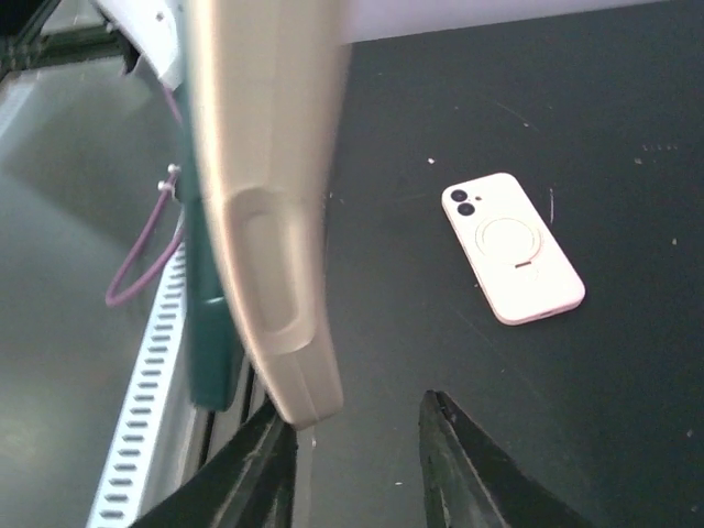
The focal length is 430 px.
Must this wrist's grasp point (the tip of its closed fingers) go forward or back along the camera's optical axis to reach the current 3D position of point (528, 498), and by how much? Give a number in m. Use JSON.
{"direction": "back", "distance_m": 0.041}

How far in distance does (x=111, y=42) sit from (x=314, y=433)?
748 mm

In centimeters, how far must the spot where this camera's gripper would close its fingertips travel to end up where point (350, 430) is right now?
25.2

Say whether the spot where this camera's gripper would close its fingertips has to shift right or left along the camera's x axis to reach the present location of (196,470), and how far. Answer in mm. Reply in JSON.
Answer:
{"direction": "left", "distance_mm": 120}

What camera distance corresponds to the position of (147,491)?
32.8 centimetres

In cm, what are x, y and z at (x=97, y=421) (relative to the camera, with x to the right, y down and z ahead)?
(-21.5, 13.4, 36.5)

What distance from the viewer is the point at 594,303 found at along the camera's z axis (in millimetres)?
350

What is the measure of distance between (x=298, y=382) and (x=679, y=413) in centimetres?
34.2

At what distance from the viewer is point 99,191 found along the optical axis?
0.53m

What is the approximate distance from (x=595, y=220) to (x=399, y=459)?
0.899 ft

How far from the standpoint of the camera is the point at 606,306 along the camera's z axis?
0.35m

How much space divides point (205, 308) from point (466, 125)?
0.48 metres

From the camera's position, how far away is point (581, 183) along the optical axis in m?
0.41

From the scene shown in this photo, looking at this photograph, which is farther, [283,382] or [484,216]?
[484,216]

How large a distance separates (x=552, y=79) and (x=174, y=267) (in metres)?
0.48

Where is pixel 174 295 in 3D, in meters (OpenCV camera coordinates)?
(-0.171, 0.030, 0.423)

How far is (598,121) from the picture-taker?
453mm

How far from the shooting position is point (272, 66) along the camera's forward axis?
0.118 ft

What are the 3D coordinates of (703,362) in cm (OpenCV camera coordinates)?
(26.1, 7.1, 31.3)

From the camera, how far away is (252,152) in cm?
4.1

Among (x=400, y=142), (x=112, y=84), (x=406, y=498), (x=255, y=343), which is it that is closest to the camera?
(x=255, y=343)

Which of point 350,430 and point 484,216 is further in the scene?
point 484,216

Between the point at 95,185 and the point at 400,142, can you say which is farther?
the point at 95,185

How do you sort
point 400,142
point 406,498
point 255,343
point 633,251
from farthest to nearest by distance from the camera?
1. point 400,142
2. point 633,251
3. point 406,498
4. point 255,343

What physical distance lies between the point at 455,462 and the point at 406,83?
54.1 cm

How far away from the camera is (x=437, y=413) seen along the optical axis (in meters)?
0.09

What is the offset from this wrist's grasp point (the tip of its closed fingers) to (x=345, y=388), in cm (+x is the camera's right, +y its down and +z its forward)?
(-0.4, 6.6, 25.2)
